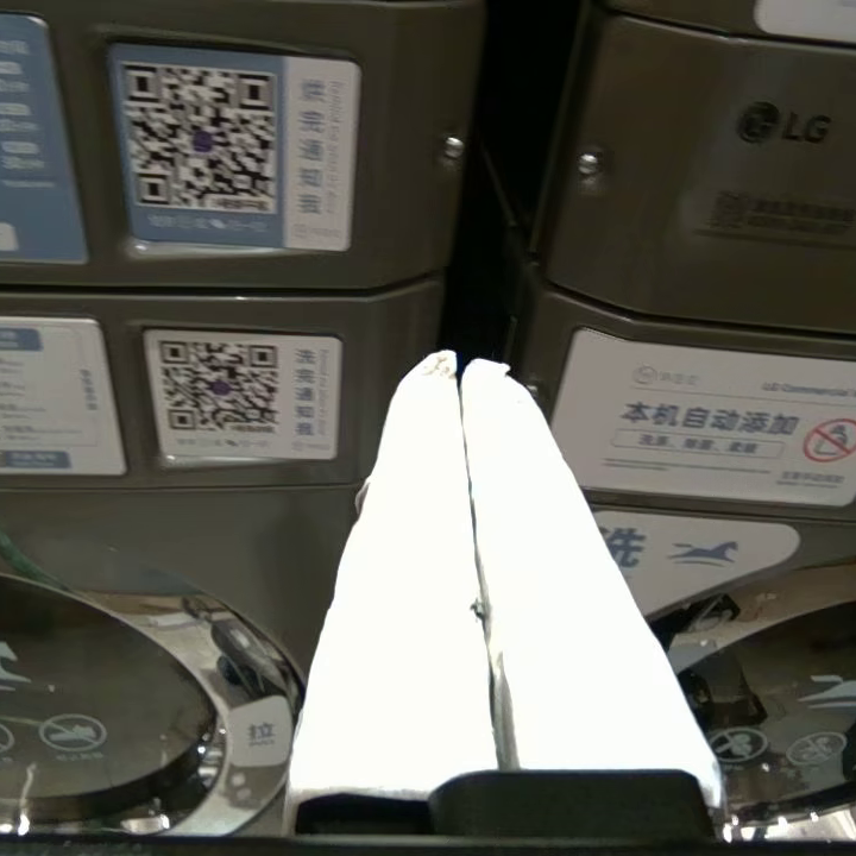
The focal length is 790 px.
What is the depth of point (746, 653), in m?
0.617
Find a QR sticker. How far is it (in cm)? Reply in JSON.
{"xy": [199, 111], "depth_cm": 32.8}
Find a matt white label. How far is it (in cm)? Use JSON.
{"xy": [685, 420], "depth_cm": 44.2}
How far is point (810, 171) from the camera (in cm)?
34.6
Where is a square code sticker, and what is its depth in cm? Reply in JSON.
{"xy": [246, 388], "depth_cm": 42.7}
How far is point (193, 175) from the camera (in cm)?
34.7
